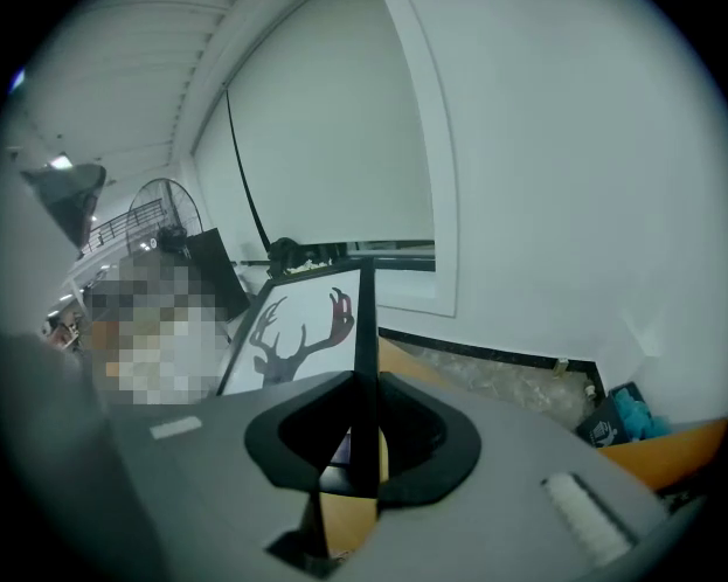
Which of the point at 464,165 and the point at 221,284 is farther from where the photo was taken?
the point at 221,284

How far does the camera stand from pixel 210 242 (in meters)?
1.47

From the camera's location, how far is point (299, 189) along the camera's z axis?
1117 mm

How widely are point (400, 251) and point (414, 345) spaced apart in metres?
0.67

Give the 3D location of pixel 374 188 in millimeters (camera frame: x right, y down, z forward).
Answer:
(56, -553, 866)

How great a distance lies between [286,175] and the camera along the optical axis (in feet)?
3.62

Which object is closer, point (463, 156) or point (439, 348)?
point (463, 156)

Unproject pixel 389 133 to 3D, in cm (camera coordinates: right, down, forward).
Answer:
(12.2, -76.0, 67.0)

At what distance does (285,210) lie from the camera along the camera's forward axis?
129.8 centimetres

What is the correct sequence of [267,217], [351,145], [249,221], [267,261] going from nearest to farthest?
[351,145]
[267,217]
[249,221]
[267,261]

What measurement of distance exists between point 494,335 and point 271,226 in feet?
6.22

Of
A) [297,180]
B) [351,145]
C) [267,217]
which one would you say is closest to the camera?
[351,145]

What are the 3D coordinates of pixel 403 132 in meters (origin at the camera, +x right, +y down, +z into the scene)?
(0.184, -0.741, 0.639)

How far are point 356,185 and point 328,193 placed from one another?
220 millimetres

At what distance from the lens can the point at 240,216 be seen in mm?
1721

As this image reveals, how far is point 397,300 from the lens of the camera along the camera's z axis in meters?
0.94

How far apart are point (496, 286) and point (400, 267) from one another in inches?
24.59

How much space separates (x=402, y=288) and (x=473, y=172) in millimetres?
635

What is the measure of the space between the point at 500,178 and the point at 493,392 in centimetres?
92.2

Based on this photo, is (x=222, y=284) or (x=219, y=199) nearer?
(x=222, y=284)

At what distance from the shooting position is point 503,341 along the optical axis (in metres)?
0.74

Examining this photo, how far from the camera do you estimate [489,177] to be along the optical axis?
465mm

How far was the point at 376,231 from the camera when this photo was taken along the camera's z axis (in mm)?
1001
